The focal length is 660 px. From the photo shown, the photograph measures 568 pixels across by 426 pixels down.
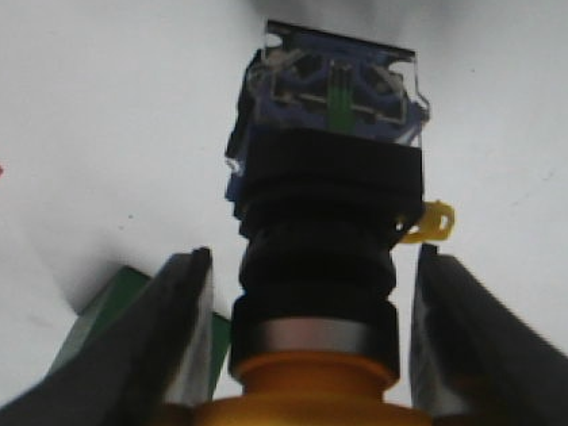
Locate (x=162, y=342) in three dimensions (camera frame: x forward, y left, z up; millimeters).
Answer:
(91, 16, -17)

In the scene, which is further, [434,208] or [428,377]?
[434,208]

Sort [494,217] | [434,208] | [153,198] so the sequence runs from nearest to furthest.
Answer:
[434,208]
[494,217]
[153,198]

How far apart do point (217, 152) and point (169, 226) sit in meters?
0.044

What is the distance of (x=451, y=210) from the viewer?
5.36 inches

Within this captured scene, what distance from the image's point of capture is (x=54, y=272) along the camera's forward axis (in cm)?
27.4

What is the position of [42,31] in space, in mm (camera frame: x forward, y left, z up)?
(187, 68, 51)

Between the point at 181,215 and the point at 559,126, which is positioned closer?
the point at 559,126

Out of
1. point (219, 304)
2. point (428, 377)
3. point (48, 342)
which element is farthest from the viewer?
point (48, 342)

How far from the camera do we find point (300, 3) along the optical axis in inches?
6.29

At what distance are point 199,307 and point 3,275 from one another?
20.2cm

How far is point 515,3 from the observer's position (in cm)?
14.5

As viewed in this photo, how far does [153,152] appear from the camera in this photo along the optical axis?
0.211 meters

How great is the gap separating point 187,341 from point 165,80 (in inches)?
4.13

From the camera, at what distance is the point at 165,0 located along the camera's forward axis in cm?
16.9

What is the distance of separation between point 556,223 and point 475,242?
0.025 metres

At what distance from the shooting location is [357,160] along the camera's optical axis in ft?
0.376

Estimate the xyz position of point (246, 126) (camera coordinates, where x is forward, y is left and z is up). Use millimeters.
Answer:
(123, 7, 16)

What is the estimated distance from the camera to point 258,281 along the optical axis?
112 millimetres

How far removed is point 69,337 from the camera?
0.280 metres

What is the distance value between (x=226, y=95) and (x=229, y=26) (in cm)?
2.3

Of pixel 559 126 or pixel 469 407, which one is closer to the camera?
pixel 469 407

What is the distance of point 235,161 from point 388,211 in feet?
0.098
